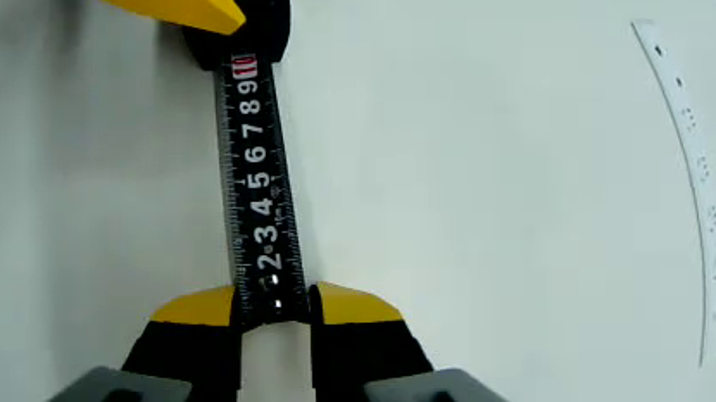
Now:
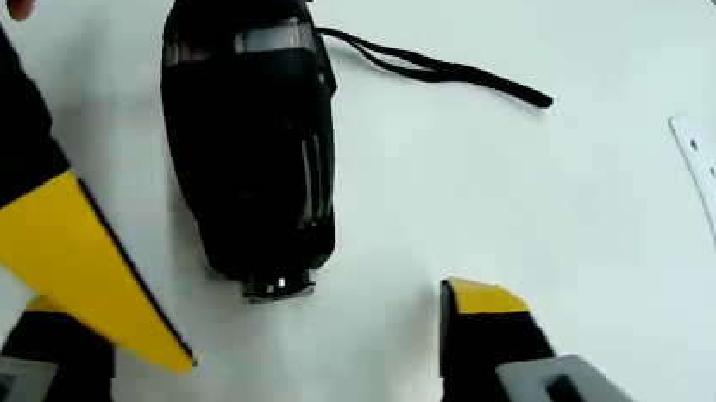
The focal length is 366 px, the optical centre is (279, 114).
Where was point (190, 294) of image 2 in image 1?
[161, 90]
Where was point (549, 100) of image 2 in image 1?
out of view
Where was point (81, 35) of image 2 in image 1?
out of view
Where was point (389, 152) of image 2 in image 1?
out of view
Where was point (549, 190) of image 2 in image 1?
[497, 35]
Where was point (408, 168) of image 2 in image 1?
out of view
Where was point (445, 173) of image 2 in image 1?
[394, 4]
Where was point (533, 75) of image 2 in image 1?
out of view
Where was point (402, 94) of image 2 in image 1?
out of view
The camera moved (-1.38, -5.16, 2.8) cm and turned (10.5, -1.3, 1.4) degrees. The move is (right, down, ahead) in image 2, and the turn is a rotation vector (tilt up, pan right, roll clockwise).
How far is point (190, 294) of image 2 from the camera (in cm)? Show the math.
Match in image 1: (161, 90)
Lens distortion: too large to triangulate
Depth by eye ≈ 13.0 cm
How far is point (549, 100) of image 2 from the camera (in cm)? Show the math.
Match in image 1: out of view, so can't triangulate
Depth by eye ≈ 16.1 cm
